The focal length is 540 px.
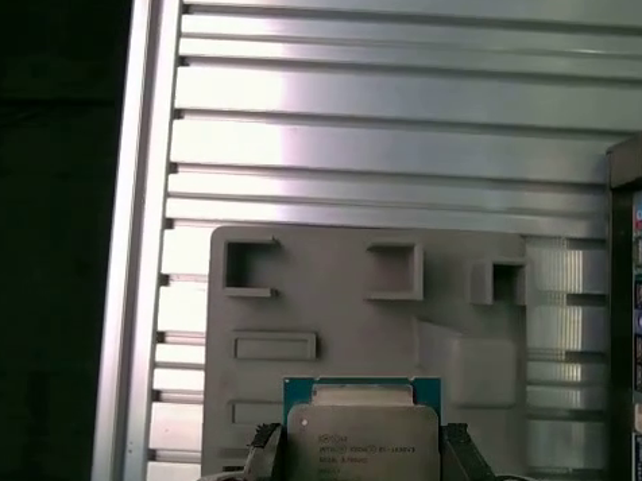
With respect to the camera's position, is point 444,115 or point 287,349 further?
point 444,115

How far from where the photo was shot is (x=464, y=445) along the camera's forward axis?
14.1cm

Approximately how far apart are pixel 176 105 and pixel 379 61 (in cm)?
15.1

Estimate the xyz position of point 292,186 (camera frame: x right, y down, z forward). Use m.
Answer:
(-0.021, -0.038, 0.381)

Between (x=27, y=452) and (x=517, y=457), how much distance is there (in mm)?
1168

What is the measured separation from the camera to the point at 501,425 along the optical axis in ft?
1.18

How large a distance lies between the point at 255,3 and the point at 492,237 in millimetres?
242

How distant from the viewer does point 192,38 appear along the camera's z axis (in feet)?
1.29

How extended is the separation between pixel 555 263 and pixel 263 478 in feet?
1.02

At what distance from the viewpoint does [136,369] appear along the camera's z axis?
371 mm

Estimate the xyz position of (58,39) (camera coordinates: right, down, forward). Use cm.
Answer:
(-61.3, -47.0, 124.3)

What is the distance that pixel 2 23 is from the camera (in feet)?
4.11

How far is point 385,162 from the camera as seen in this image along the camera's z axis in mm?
380

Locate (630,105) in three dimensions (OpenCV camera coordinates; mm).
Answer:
(224, -98, 380)

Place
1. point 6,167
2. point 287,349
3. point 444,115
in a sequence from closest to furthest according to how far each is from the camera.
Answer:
point 287,349
point 444,115
point 6,167

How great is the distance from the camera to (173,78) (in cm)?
39.0

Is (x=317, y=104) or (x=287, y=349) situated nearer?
(x=287, y=349)

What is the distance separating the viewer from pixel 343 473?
5.92 inches

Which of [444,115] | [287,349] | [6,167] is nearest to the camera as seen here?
[287,349]

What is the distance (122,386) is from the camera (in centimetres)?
37.2

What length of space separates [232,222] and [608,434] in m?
0.29

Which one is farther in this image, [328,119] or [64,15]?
[64,15]

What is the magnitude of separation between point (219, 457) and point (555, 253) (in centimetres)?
27.0
